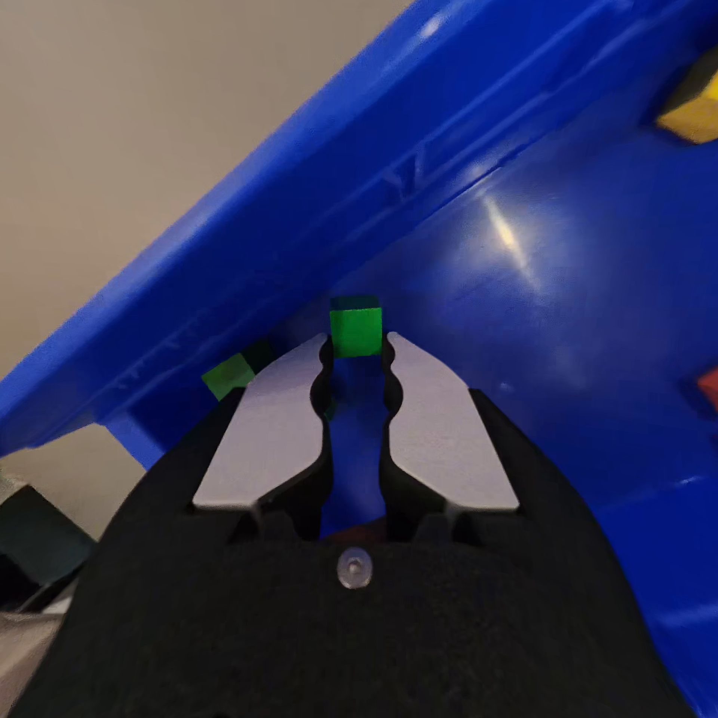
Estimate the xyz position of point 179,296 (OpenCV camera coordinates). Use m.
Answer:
(-0.037, -0.013, 0.062)

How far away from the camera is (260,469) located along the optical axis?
0.226ft

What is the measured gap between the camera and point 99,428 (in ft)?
0.637

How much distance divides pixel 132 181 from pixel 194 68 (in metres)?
0.057

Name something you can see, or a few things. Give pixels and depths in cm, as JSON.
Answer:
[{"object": "blue box", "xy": [582, 310], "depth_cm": 13.8}, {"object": "yellow cube", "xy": [695, 120], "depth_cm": 10.5}]

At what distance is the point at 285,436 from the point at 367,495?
0.416 ft

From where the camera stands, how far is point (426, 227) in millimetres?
135

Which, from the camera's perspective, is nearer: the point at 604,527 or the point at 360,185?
the point at 360,185

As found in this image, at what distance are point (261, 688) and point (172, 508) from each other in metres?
0.036

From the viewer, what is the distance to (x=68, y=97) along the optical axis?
0.137 meters

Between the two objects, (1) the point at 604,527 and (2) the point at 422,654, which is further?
(1) the point at 604,527

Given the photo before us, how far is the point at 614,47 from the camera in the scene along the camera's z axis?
0.238 ft

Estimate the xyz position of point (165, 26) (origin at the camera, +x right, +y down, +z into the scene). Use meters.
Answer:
(-0.080, -0.137, 0.125)

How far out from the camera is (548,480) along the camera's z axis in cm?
6.8

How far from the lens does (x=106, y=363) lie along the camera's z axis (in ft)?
0.235

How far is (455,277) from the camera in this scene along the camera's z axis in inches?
5.51

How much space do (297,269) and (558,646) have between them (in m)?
0.095

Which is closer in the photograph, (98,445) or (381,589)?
(381,589)
